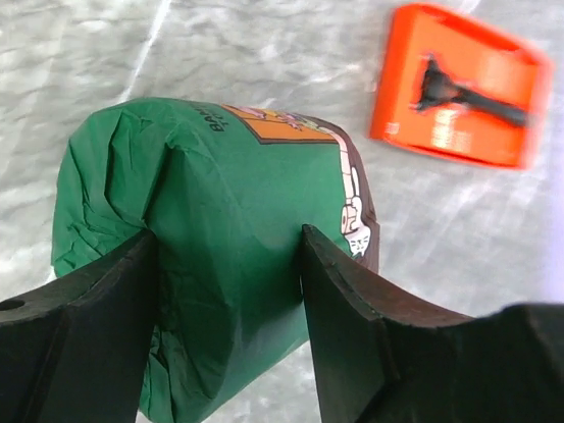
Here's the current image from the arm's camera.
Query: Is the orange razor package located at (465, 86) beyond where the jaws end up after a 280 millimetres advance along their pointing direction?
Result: no
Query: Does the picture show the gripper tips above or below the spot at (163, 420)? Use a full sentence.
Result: In the picture, the gripper tips are above the spot at (163, 420).
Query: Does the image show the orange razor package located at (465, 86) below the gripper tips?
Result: No.
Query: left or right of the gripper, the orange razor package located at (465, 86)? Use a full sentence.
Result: Relative to the end effector, the orange razor package located at (465, 86) falls on the right.
